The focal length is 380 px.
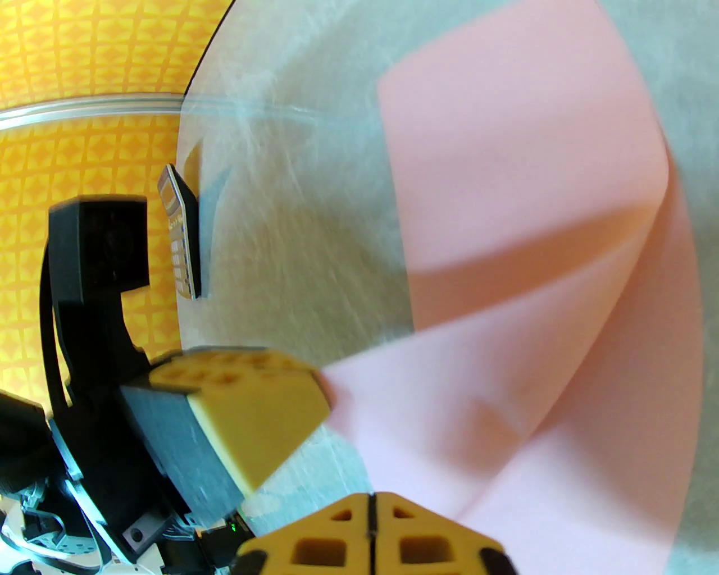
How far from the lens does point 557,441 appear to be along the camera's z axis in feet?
0.305

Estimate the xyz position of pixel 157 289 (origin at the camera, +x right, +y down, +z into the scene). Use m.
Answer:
(-0.413, -0.040, 0.656)

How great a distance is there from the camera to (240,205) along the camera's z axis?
0.287 meters

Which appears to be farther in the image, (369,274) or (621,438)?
(369,274)

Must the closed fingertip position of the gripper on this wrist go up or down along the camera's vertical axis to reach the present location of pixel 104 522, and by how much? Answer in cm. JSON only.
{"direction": "down", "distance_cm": 2.6}

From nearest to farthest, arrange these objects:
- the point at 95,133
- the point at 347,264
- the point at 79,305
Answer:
the point at 79,305 < the point at 347,264 < the point at 95,133

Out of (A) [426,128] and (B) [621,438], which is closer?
(B) [621,438]

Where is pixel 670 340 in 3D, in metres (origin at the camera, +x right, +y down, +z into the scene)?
(0.071, 0.007, 0.066)

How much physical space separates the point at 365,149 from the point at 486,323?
9.1 centimetres

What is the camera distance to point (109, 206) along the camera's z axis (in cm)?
11.9

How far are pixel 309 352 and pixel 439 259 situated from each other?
0.360 ft

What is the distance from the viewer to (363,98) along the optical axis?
148mm

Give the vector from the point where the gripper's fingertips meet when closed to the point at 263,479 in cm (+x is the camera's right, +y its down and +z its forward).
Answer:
(-3.3, 0.1, 1.0)

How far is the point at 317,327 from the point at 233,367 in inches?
3.17

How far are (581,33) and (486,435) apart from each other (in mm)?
129

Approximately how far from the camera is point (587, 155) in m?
0.078

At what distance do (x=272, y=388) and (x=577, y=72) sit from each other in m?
0.125

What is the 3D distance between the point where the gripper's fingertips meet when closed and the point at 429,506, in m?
0.062

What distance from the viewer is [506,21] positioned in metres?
0.085

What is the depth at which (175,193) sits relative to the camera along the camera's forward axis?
0.407 m

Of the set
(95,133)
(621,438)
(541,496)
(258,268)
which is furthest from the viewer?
(95,133)

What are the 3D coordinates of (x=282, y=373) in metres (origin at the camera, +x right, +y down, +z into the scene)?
(-0.025, 0.019, 0.111)

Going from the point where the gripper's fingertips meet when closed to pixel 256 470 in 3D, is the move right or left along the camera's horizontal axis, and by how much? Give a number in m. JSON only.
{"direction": "left", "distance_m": 0.034}

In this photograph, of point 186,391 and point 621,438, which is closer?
point 621,438

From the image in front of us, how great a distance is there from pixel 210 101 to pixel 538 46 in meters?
0.438

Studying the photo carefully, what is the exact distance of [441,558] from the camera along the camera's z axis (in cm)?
6.8

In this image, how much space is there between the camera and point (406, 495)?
0.491ft
